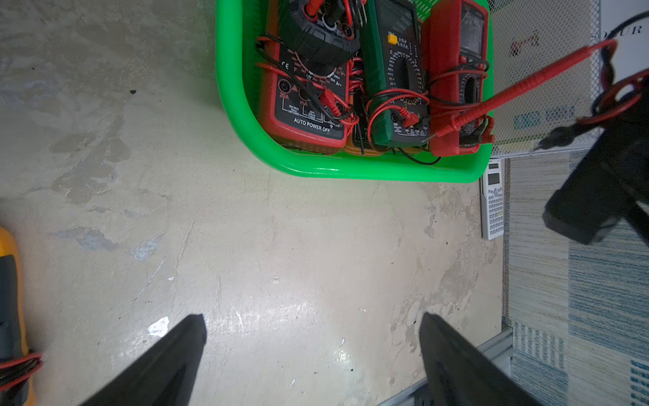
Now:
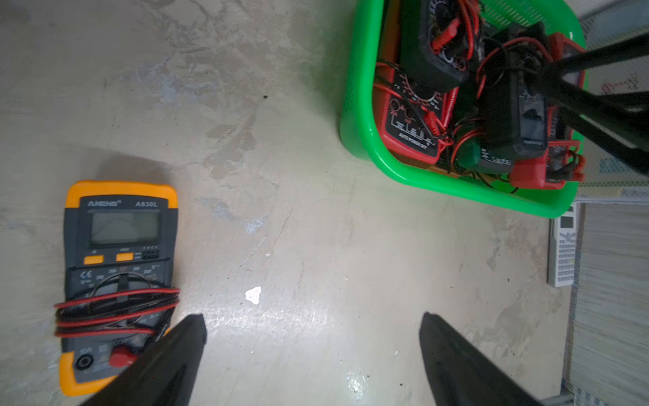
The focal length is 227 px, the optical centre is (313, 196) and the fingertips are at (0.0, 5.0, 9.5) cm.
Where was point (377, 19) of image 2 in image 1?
out of view
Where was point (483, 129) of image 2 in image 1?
[393, 101]
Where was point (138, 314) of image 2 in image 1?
out of view
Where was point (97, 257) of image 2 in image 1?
out of view
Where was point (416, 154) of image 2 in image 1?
[320, 140]
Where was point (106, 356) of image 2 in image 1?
out of view
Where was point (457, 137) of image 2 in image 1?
[369, 113]
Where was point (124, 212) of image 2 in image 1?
out of view
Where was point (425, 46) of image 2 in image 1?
[297, 12]
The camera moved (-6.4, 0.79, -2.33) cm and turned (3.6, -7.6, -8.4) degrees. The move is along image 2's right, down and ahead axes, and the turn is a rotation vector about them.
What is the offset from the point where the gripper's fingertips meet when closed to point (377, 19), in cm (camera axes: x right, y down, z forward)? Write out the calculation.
In image 1: out of view, so can't triangulate
Estimated depth ≈ 18.0 cm
Right of the camera ≈ 5.1 cm
Down from the camera ≈ -13.2 cm
Offset = (right, down, depth) - fingertips = (5.1, -13.2, 18.0) - (0.0, 5.0, 9.5) = (5.1, -18.2, 8.5) cm
Between the fingers? no
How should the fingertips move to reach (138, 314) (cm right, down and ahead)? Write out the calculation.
In image 1: out of view, so can't triangulate
Estimated depth ≈ 16.5 cm
Right of the camera ≈ -12.8 cm
Down from the camera ≈ 8.0 cm
Offset = (right, down, depth) - fingertips = (-12.8, 8.0, 16.5) - (0.0, 5.0, 9.5) = (-12.8, 3.0, 7.0) cm
Between the fingers? no
